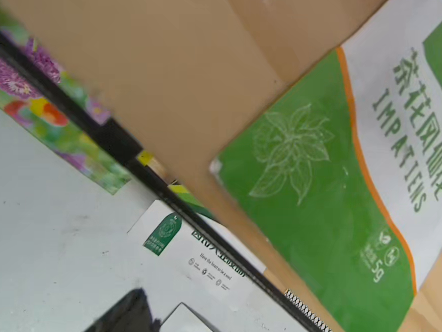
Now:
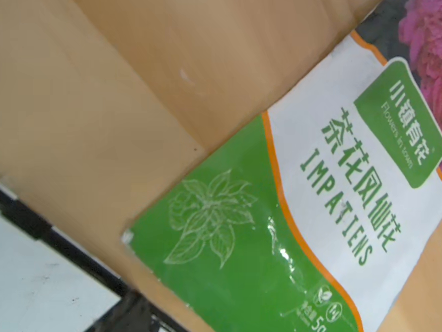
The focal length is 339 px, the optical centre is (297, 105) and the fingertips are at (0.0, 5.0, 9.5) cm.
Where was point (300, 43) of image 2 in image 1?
out of view
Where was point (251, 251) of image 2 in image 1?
[326, 189]
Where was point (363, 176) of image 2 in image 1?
[424, 122]
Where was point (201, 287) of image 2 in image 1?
[280, 222]
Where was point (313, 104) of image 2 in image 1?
[386, 41]
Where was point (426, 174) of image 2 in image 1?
out of view
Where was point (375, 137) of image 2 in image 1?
[437, 82]
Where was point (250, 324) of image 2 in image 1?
[320, 262]
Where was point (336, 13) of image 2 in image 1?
out of view
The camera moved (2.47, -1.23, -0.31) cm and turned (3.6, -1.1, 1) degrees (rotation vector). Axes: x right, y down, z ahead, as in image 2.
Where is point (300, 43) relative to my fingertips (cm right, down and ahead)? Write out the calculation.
Match in image 1: out of view, so can't triangulate
Depth by eye ≈ 11.3 cm
Right of the camera ≈ 0.1 cm
Down from the camera ≈ -1.9 cm
Offset = (right, down, depth) − fingertips = (0.1, -1.9, 11.3) − (0.0, 5.0, 9.5) = (0.1, -6.9, 1.8) cm
Would the fingertips close on that exact spot? no
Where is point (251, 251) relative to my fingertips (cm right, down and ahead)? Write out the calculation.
Match in image 1: (326, 189)
Lens distortion: small
Corrected for the turn = (326, 189) rotated by (-3.6, 1.1, -1) degrees = (335, 212)
Parallax in x = 335 − 251 = 84 px
Pixels from centre = 335 − 297 = 38 px
Depth = (focal length × move right − pixels from centre × move ahead) ÷ parallax = (339 × 2.47 − 38 × (-0.31)) ÷ 84 = (837.33 − (-11.78)) ÷ 84 = 849.11 ÷ 84 = 10.1 cm
Right of the camera ≈ -1.4 cm
Down from the camera ≈ 4.1 cm
Offset = (right, down, depth) − fingertips = (-1.4, 4.1, 10.1) − (0.0, 5.0, 9.5) = (-1.4, -0.9, 0.6) cm
Would the fingertips close on that exact spot? maybe
